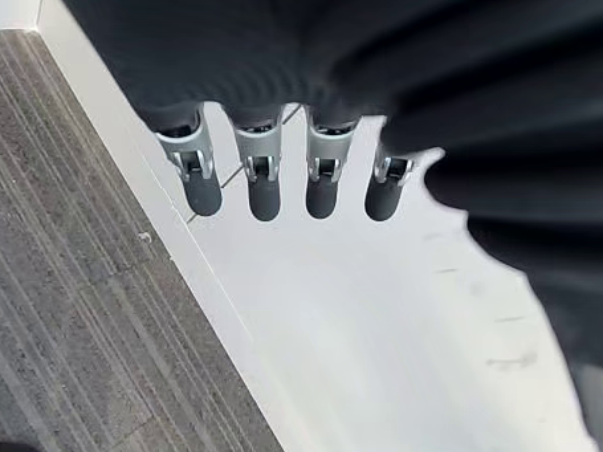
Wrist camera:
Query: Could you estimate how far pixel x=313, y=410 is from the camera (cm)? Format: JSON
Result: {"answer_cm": 65.0}
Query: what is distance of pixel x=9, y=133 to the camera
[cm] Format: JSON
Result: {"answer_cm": 59.2}
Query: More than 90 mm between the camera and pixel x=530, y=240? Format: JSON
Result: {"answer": false}
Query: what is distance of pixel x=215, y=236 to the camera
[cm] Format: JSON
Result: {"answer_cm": 61.9}
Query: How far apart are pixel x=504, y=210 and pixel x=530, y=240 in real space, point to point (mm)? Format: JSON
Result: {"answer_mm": 7}
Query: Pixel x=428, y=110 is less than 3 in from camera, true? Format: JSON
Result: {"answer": true}
